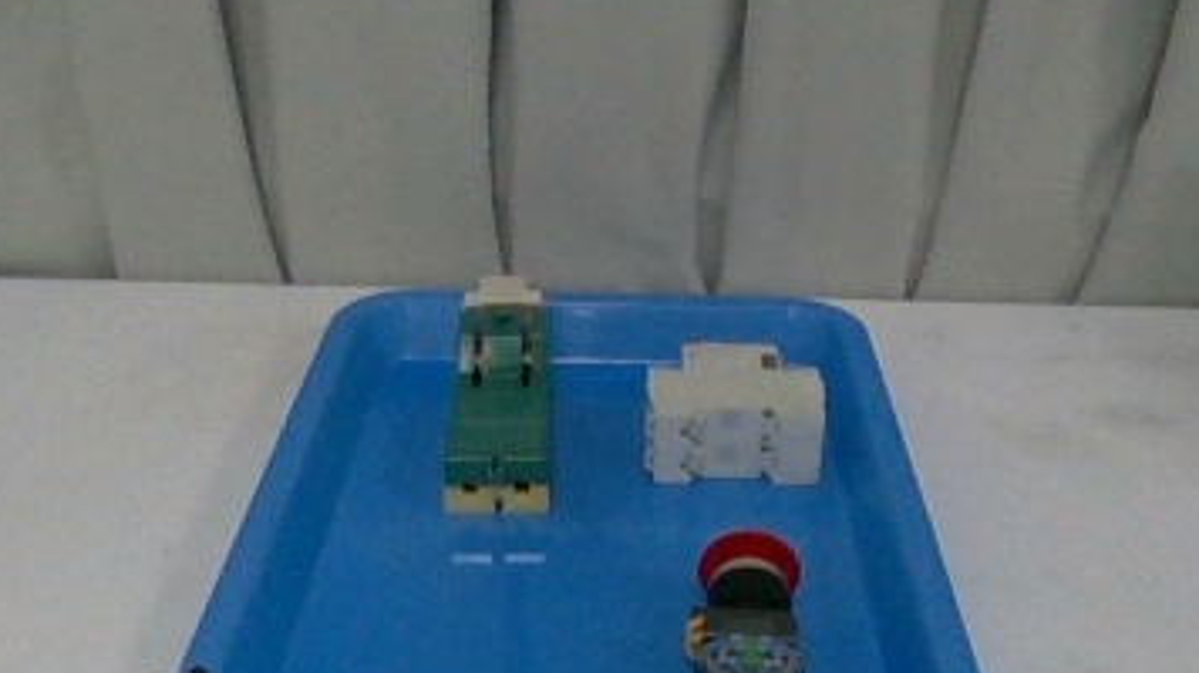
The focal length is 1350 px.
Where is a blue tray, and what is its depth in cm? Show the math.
Pixel: (392, 637)
Edge pixels: (239, 535), (936, 545)
Span in the image = √((936 − 239)² + (545 − 535)²) = 697 px
Physical span ≈ 26.3 cm
Depth = focal length × physical span ÷ span in the image = 1350 × 26.3 ÷ 697 = 50.9 cm
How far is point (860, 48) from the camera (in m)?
0.661
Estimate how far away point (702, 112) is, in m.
0.684
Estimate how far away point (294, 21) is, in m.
0.660
